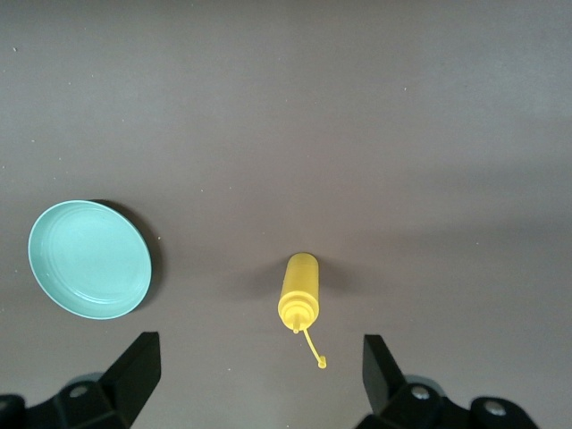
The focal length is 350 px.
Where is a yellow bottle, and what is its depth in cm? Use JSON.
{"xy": [299, 290], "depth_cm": 40.4}
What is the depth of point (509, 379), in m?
0.555
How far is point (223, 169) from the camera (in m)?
0.506
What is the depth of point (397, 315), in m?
0.543
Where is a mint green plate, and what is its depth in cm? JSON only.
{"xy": [88, 259], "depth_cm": 55.7}
